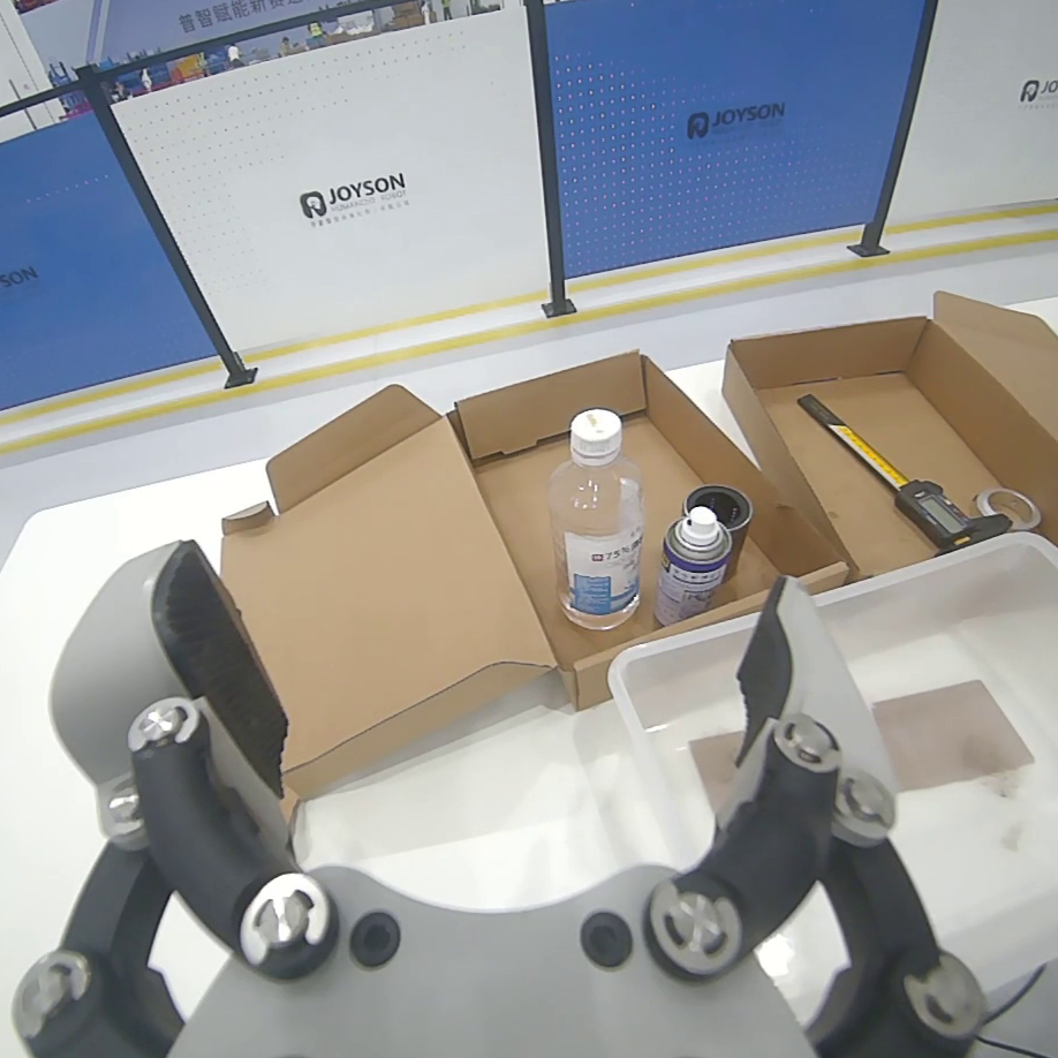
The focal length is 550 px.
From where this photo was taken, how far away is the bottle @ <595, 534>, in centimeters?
36.7 cm
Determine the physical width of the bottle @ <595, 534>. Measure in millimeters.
62 mm
